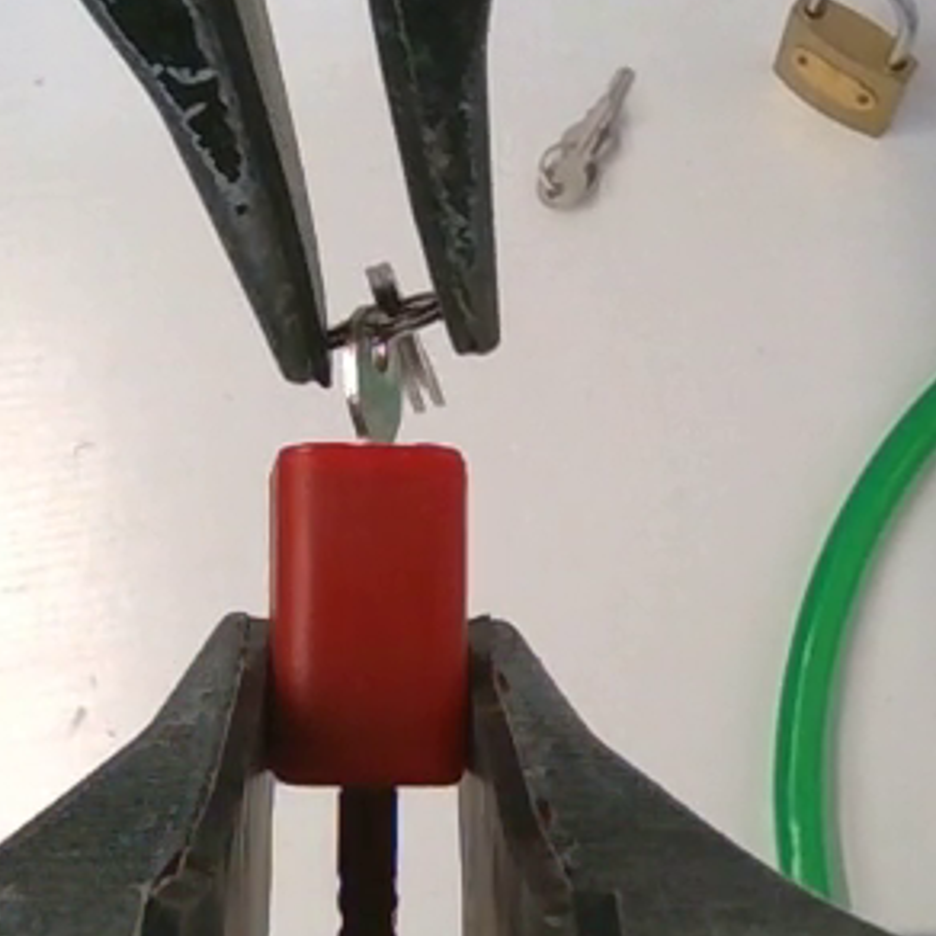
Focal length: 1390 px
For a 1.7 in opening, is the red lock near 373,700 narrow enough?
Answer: Yes.
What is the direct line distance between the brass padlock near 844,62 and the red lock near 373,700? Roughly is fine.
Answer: 12 in.
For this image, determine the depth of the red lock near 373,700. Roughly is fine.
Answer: 5 in.
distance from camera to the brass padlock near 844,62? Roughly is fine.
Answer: 15 in.
